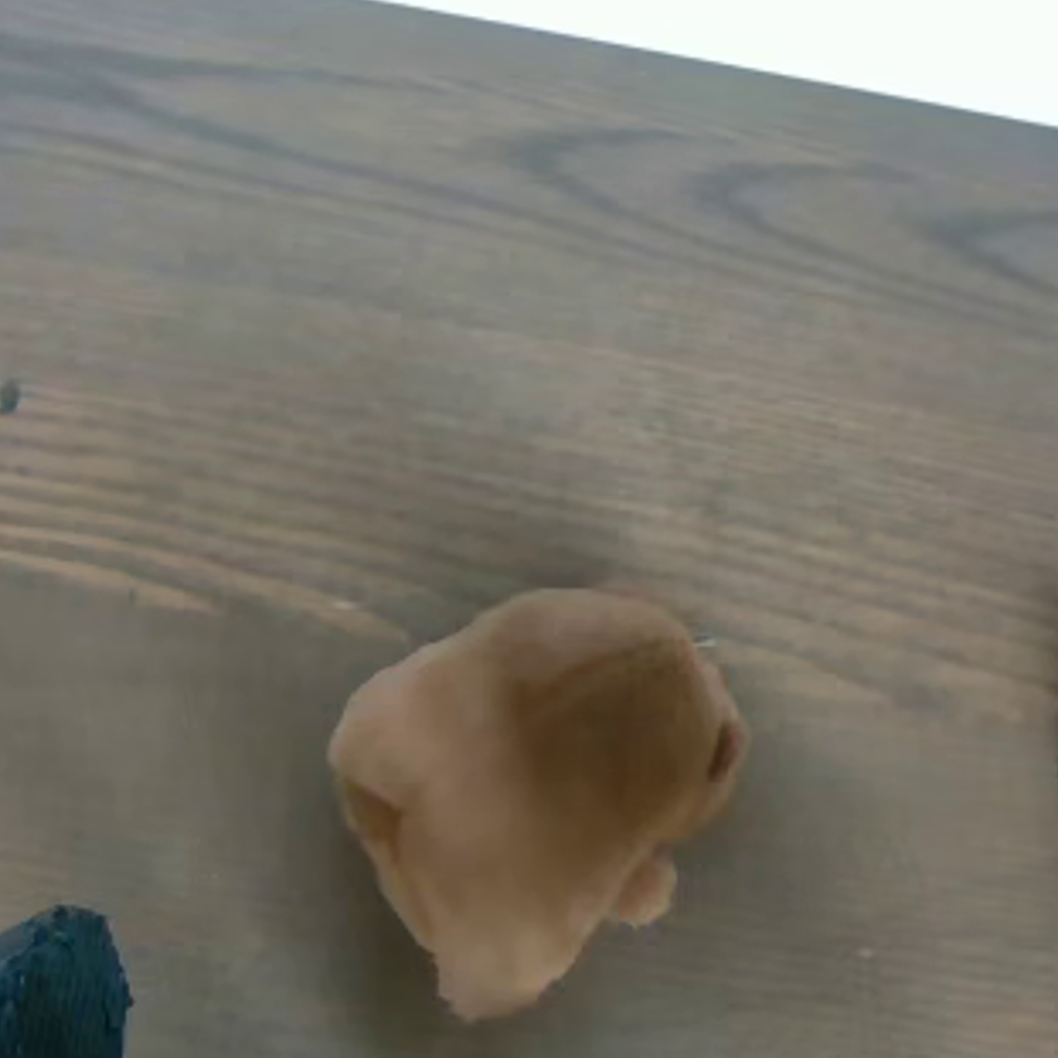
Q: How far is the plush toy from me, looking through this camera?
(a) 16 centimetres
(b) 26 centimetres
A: (b) 26 centimetres
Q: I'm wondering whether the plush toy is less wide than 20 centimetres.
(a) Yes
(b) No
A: (a) Yes
